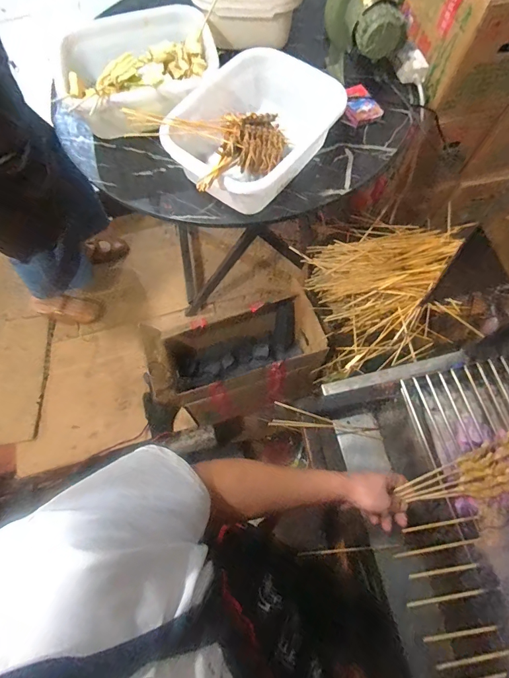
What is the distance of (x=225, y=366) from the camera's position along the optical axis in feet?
3.848

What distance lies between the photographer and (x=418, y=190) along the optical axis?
1.262 m

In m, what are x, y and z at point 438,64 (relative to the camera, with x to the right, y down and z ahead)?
(0.438, -0.653, 0.903)

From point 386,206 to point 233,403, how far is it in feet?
2.450

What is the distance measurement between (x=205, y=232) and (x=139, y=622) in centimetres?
135.7

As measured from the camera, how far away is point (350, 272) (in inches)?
41.23

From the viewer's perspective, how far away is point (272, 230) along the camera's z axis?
1067mm

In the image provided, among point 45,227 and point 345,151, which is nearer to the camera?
point 345,151

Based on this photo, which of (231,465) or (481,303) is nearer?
(231,465)

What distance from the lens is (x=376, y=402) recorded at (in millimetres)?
885

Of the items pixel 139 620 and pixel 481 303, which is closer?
pixel 139 620

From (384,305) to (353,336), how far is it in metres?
0.122

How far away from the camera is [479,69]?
917 millimetres

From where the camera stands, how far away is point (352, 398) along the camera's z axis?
2.888 feet

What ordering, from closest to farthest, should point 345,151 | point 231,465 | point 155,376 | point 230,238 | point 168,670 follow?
point 168,670, point 231,465, point 345,151, point 155,376, point 230,238

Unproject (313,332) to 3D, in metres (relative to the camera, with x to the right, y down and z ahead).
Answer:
(0.164, -0.017, 1.051)

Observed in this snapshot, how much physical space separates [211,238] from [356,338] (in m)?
0.728

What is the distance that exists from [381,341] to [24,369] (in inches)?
46.07

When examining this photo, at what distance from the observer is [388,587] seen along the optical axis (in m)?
0.797

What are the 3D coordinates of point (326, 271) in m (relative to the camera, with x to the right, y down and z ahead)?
(0.202, -0.189, 1.060)

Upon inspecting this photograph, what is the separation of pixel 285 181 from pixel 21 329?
1117mm

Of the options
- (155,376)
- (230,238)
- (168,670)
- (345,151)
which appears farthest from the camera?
(230,238)

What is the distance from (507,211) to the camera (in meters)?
0.380
